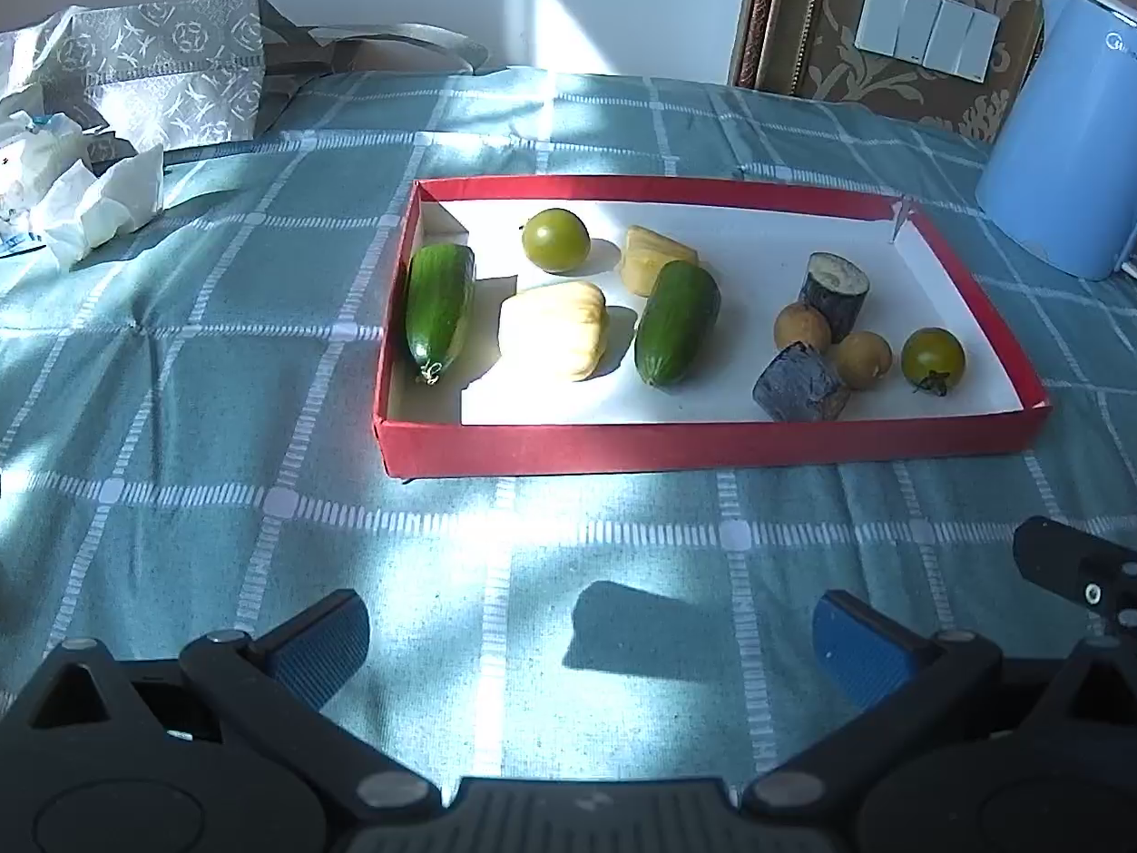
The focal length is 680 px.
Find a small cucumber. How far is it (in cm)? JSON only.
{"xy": [439, 274], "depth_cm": 29.8}
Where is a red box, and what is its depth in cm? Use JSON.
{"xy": [414, 446], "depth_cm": 24.6}
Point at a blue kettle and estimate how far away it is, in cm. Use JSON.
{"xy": [1084, 143], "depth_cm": 39.2}
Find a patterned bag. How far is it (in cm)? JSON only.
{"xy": [212, 69], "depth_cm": 40.8}
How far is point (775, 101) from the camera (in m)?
0.589
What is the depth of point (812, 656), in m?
0.230
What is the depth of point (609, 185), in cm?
37.7
